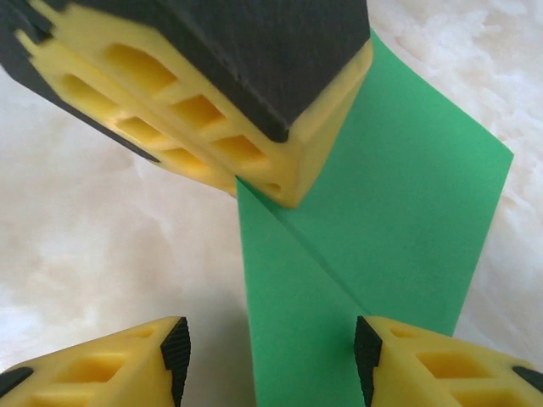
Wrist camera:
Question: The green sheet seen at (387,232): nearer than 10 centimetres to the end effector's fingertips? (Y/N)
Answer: Y

